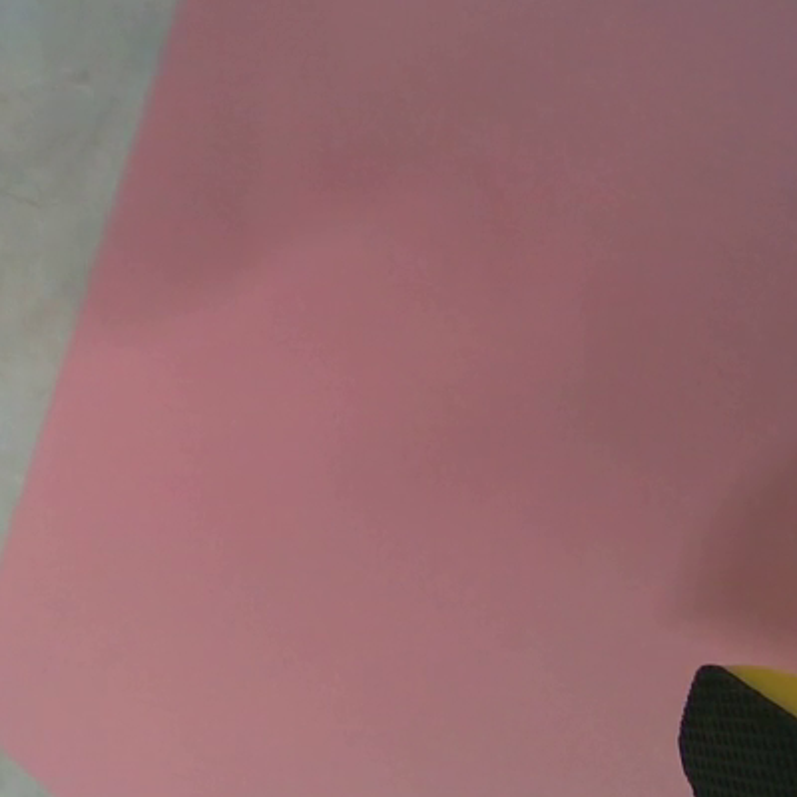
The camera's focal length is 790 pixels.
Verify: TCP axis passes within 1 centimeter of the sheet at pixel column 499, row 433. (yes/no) No.
